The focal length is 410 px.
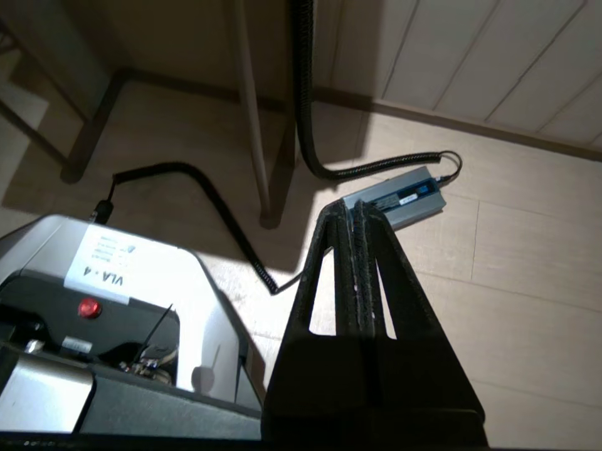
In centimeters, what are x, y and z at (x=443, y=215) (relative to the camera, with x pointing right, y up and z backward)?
(36.3, 2.6, -101.8)

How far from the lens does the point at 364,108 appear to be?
1.103 m

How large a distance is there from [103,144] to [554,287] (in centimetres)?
120.4

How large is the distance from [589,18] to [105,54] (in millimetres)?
1091

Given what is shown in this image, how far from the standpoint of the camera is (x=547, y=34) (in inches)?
28.34

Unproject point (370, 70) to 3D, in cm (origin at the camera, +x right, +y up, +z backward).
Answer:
(16.4, 36.7, -94.7)

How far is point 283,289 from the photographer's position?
94.7 centimetres

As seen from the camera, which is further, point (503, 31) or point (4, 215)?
point (4, 215)

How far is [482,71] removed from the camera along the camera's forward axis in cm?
85.6

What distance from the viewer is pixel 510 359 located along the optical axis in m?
0.925

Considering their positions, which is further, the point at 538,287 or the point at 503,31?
the point at 538,287

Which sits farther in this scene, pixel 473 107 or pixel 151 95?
pixel 151 95

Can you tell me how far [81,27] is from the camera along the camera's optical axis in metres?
0.986

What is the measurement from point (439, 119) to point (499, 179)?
225 millimetres

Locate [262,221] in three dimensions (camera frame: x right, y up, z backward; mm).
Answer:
(-93, 11, -990)

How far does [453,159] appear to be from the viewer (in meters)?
1.057

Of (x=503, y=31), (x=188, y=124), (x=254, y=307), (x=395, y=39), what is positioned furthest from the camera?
(x=188, y=124)

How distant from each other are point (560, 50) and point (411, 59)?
11.29 inches

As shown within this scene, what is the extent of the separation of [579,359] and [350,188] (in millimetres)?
690

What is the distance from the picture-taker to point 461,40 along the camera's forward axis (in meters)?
0.788

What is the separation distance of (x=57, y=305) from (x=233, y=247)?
0.392 m

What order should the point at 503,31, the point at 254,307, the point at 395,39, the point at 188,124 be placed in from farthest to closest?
the point at 188,124 → the point at 254,307 → the point at 395,39 → the point at 503,31

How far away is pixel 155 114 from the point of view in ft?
3.544
